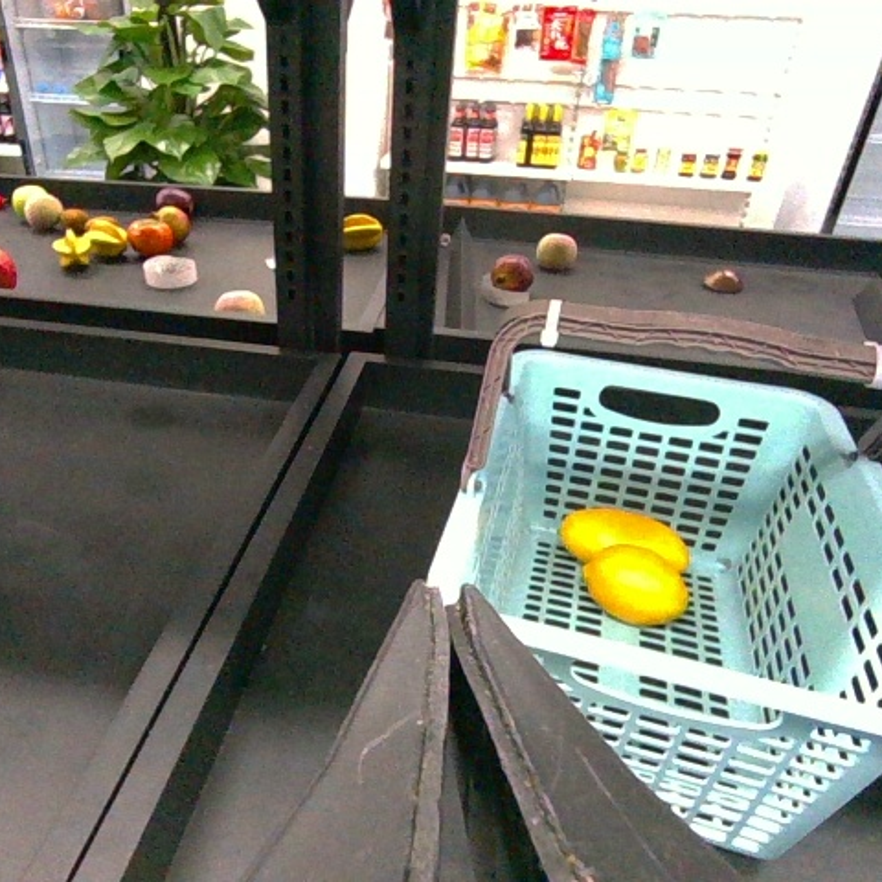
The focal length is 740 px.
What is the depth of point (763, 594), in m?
0.616
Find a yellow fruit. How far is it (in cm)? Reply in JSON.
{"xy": [636, 587], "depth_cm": 62.0}
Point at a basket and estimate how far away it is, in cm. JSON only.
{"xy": [811, 662], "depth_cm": 50.4}
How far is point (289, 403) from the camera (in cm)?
98.0
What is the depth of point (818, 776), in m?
0.397
